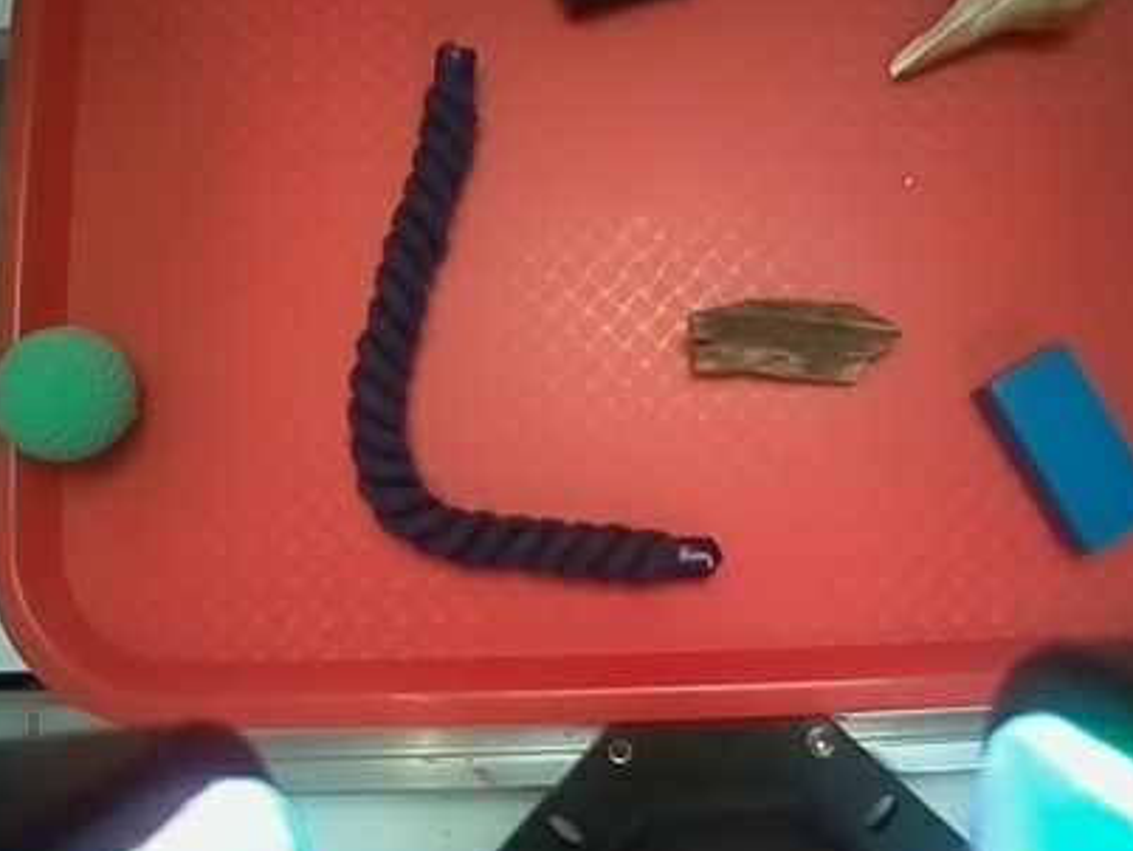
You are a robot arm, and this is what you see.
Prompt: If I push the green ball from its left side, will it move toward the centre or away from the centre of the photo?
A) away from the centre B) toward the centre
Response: B)

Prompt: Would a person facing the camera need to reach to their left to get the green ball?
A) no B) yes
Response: A)

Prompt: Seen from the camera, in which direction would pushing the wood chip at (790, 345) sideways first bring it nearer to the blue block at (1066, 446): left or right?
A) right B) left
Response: A)

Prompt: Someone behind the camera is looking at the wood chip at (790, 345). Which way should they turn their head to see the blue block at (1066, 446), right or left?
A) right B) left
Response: A)

